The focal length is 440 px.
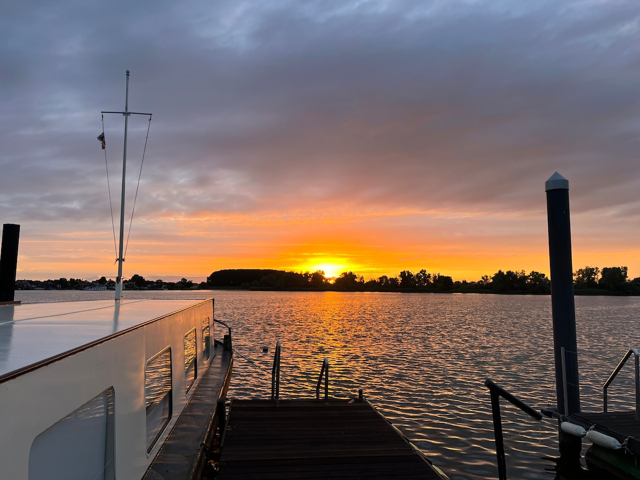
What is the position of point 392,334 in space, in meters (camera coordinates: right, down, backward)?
(6.02, 7.83, -36.38)

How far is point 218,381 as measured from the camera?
13336 mm

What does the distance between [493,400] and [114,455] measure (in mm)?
5194

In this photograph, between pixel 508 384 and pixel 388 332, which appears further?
pixel 388 332

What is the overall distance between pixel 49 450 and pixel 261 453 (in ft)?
13.9

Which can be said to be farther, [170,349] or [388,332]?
[388,332]

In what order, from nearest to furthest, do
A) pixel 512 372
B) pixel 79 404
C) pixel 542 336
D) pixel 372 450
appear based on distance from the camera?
pixel 79 404 < pixel 372 450 < pixel 512 372 < pixel 542 336

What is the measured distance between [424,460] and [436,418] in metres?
6.93

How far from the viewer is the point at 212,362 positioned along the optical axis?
16500mm

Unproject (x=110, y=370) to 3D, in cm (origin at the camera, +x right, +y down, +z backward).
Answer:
(-228, 142, -477)

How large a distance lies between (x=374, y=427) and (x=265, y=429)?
82.0 inches

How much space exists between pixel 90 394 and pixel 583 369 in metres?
23.1

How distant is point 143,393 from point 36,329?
1622mm

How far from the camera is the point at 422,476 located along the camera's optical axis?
21.0 ft

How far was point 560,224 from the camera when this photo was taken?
9812mm

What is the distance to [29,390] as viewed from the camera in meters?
3.13

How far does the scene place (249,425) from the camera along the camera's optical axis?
331 inches

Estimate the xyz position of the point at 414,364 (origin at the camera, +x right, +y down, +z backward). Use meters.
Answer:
(4.83, 6.37, -22.58)

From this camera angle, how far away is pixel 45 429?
3.33 metres

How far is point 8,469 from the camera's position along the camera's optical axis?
9.18 feet

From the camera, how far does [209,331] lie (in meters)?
16.1

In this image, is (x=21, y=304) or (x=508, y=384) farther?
(x=508, y=384)

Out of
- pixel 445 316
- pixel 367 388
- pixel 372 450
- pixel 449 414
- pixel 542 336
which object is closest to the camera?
pixel 372 450
